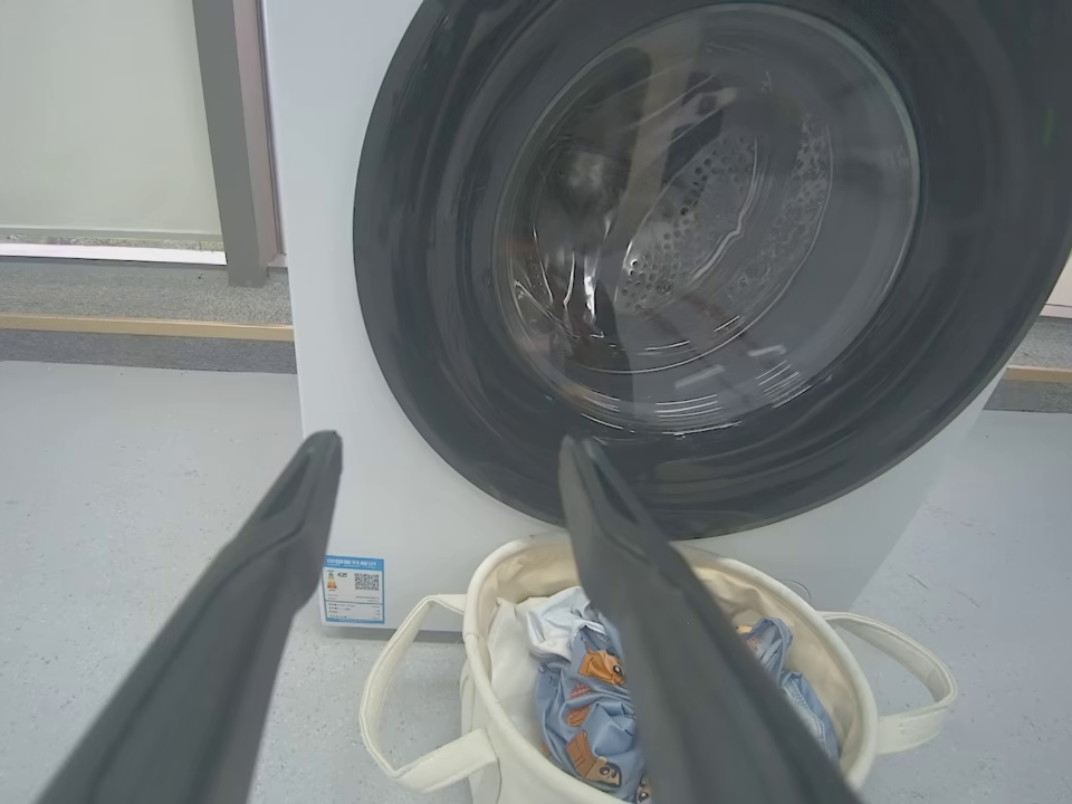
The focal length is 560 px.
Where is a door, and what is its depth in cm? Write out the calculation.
Position in the image: (424, 279)
Endpoints: (356, 269), (1060, 269)
Size in the image = 1060 - 356 = 704 px
Actual size: about 48.0 cm
Distance from the camera = focal length * actual size / size in the image = 560 * 48.0 / 704 = 38.2 cm
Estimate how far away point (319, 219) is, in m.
0.395
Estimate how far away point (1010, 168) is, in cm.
34.0
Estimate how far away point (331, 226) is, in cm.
39.6
